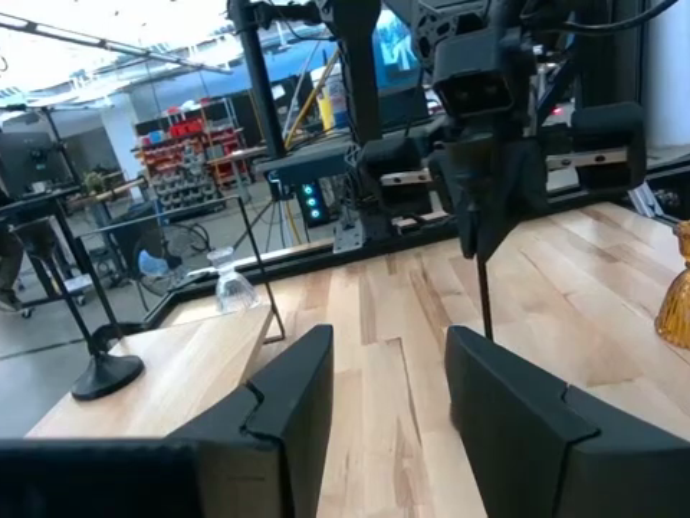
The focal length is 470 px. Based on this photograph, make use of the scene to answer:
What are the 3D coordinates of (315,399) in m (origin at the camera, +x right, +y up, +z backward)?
(-0.005, -0.024, -0.078)

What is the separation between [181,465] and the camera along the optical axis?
35mm

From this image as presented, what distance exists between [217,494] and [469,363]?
61 mm

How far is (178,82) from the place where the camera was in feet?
11.99

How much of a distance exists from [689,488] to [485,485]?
0.05 m

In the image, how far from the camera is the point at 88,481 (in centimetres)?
3.5

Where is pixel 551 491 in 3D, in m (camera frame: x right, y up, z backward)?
(0.028, -0.031, -0.061)

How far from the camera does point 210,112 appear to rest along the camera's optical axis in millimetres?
3485

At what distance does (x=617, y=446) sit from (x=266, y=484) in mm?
42

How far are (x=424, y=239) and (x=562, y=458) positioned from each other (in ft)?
1.93

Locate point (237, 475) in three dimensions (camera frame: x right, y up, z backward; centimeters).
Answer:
(-1.0, -2.1, -4.4)

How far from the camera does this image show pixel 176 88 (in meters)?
3.67

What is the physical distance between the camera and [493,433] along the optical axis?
0.08m

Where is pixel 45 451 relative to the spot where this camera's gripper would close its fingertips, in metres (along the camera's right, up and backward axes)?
(-0.034, 0.006, 0.074)

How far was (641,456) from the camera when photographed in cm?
4.5

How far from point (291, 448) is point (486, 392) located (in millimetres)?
37

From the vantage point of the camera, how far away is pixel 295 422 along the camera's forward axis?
0.07 m

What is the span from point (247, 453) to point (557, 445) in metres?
0.04

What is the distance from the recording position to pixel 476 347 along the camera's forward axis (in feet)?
0.30

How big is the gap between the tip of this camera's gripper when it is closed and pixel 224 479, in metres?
0.07
